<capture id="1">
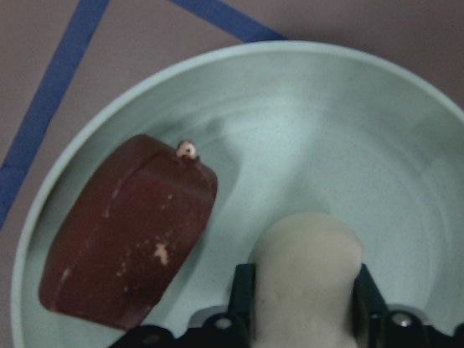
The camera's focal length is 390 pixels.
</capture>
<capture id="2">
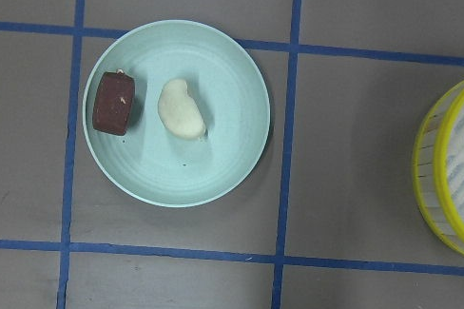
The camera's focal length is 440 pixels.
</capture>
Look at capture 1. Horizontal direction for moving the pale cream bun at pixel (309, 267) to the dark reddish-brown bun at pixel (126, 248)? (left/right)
left

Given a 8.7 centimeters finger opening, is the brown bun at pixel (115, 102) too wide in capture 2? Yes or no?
no

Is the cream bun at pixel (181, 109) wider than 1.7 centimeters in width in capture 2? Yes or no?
yes

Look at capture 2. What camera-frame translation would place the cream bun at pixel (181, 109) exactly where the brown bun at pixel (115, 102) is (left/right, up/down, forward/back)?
left 6.7 centimeters, then up 0.6 centimeters, then back 0.3 centimeters

